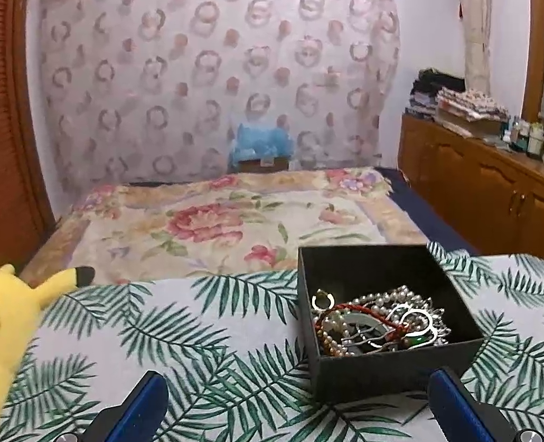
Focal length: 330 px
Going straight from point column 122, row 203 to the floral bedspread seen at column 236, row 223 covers 53.3 centimetres.
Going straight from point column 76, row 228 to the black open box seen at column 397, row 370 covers 116.0 centimetres.
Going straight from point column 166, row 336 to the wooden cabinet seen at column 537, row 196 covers 146.2 centimetres.
